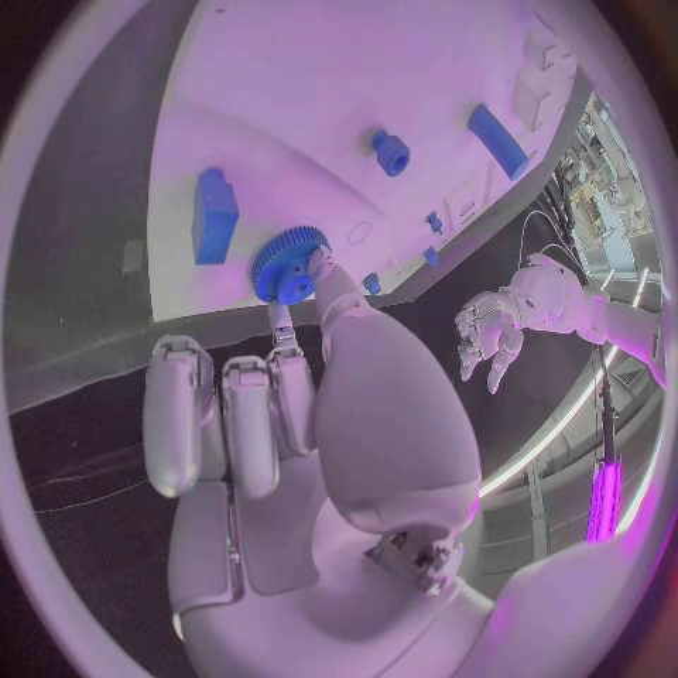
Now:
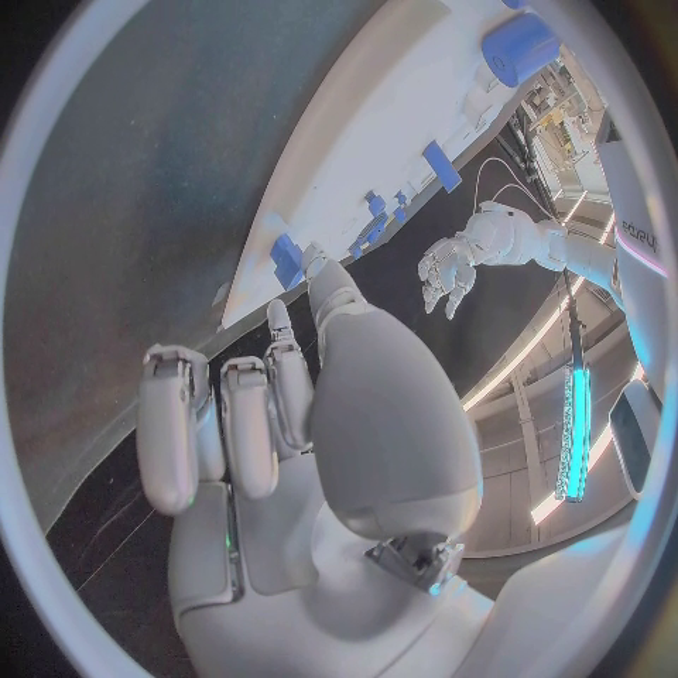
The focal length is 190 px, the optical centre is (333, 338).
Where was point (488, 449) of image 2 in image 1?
[492, 544]
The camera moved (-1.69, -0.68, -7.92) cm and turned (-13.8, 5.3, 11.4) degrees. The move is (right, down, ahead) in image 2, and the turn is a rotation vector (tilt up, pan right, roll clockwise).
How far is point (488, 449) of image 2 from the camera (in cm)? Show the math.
In image 1: (492, 544)
Lens distortion: too large to triangulate
Estimated depth ~ 194.4 cm
